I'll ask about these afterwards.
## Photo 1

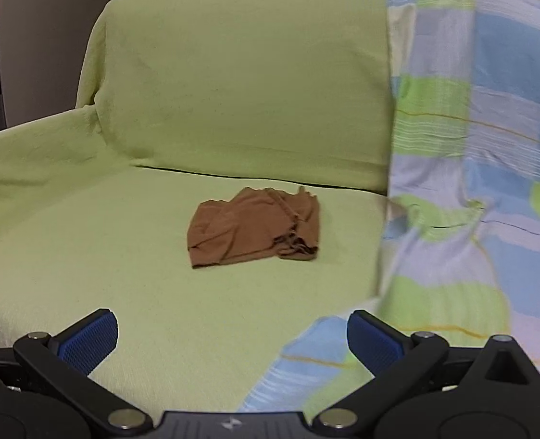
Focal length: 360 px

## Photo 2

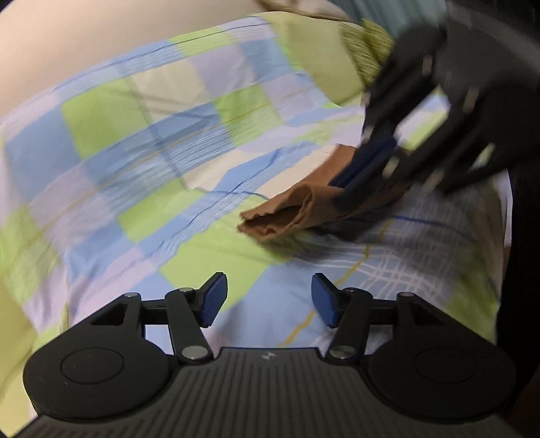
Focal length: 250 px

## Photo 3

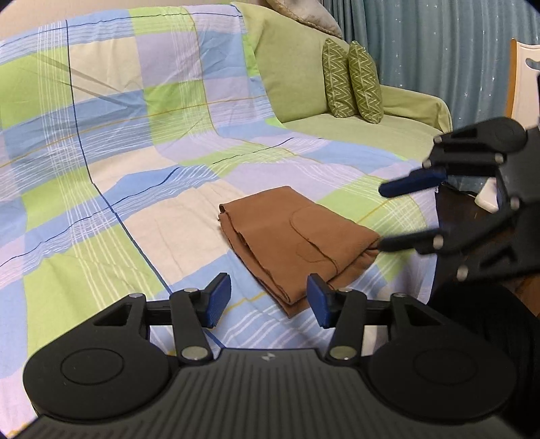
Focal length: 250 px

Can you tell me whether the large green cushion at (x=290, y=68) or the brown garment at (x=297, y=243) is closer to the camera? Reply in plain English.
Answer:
In this photo, of the large green cushion at (x=290, y=68) and the brown garment at (x=297, y=243), the one closer to the camera is the brown garment.
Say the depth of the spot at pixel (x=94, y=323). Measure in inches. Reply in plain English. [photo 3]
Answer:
From where the picture was taken, the spot at pixel (x=94, y=323) is about 2.5in away.
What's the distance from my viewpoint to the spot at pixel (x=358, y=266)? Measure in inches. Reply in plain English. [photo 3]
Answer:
The camera sees the spot at pixel (x=358, y=266) at a depth of 8.7in.
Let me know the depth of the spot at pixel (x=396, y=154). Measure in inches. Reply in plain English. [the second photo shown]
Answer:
The distance between the lens and the spot at pixel (x=396, y=154) is 5.2in.
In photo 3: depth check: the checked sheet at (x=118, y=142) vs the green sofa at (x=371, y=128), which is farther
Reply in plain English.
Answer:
Between the checked sheet at (x=118, y=142) and the green sofa at (x=371, y=128), the object deeper in the scene is the green sofa.
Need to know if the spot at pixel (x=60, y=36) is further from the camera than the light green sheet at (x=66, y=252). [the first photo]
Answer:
Yes
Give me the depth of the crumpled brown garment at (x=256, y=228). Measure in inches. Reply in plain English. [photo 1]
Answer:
The camera depth at the crumpled brown garment at (x=256, y=228) is 19.6in.
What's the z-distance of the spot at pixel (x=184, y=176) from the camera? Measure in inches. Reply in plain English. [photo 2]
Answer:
The camera depth at the spot at pixel (x=184, y=176) is 21.7in.
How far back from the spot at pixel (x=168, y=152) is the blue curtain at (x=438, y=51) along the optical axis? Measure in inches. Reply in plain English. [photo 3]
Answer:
Taking the spot at pixel (x=168, y=152) as the reference, the blue curtain at (x=438, y=51) is farther away by 16.8in.
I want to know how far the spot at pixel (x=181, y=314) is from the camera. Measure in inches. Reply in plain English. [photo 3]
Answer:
The spot at pixel (x=181, y=314) has a depth from the camera of 3.2in.
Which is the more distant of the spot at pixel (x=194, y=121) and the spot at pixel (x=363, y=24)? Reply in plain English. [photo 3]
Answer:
Of the two, the spot at pixel (x=194, y=121) and the spot at pixel (x=363, y=24), the farther is the spot at pixel (x=363, y=24).
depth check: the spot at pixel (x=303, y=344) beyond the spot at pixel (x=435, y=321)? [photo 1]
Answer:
Yes
